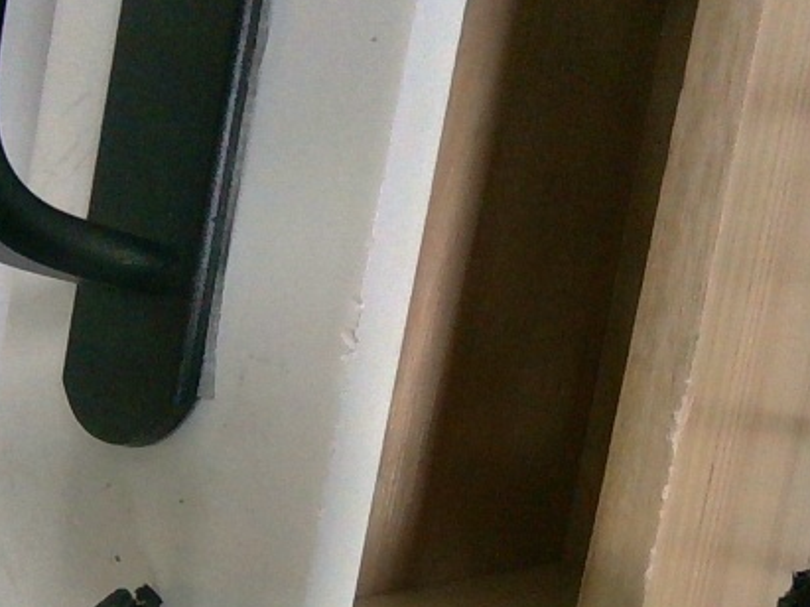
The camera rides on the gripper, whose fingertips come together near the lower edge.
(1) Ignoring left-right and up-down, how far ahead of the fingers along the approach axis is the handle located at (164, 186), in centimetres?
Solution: 2.8 centimetres
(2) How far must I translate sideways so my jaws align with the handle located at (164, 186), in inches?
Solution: Left by 1.4 inches
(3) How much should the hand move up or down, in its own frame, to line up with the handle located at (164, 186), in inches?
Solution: Up by 1.8 inches
